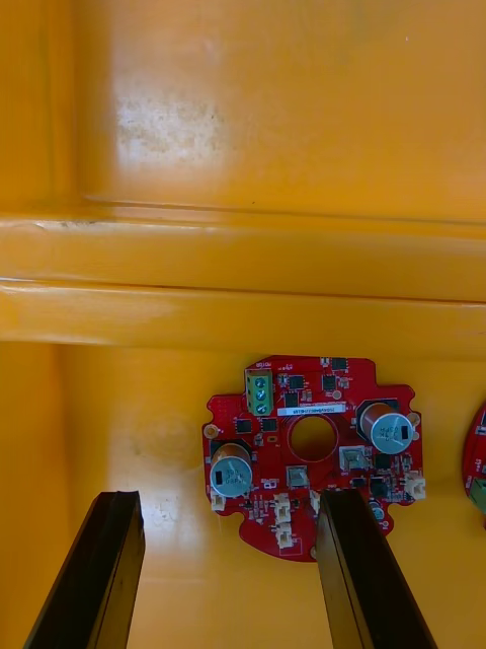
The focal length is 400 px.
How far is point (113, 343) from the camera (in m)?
0.098
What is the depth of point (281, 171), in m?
0.150
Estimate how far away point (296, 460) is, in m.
0.166
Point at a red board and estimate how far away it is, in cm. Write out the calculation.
Pixel: (265, 451)
Opposite edges: (203, 464), (423, 451)
Size in pixels = √((423 - 203)² + (464 - 451)²) = 220 px
Physical size ≈ 9.2 cm
Distance = focal length × physical size / size in pixels = 400 × 9.2 / 220 = 16.7 cm
